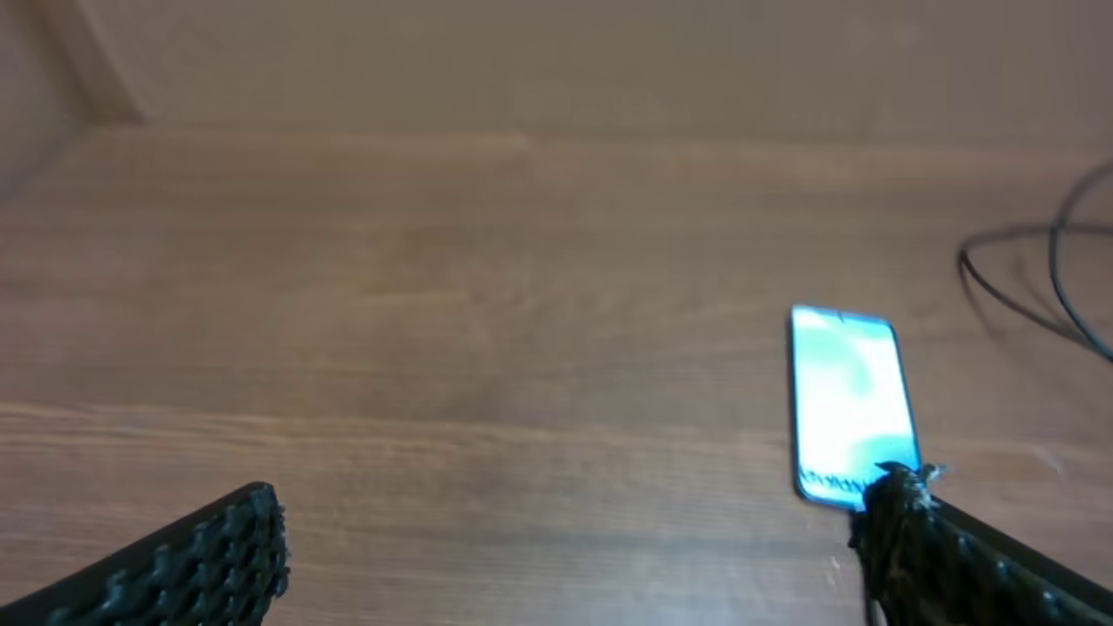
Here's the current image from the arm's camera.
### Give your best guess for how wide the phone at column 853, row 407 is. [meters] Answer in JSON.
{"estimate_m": 0.081}

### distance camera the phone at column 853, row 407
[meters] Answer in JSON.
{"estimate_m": 0.377}

